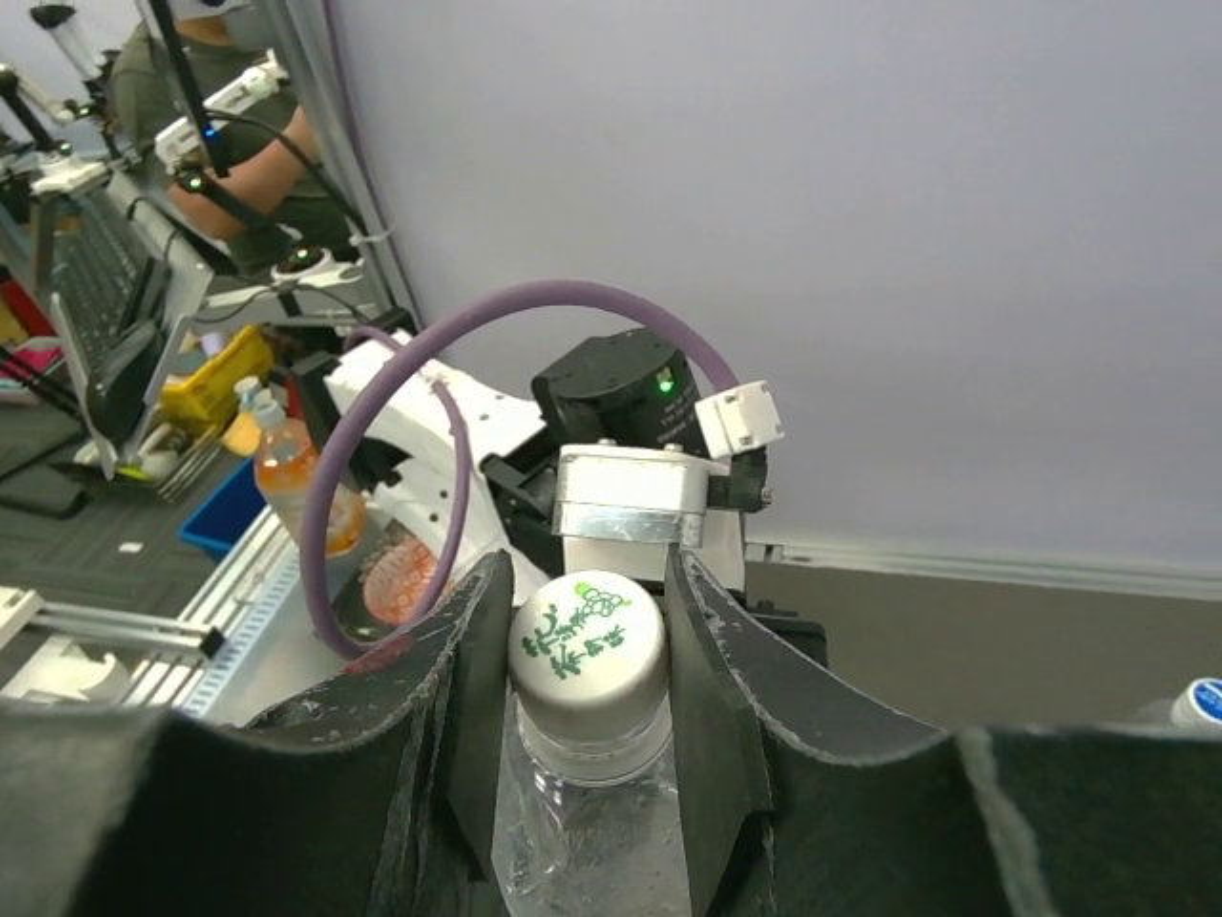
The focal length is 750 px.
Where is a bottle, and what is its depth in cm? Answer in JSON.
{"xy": [587, 835], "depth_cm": 16.1}
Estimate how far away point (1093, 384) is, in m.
0.65
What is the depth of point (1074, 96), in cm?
50.5
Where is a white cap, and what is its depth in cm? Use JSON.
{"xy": [587, 639], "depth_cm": 13.2}
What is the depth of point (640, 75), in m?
0.57
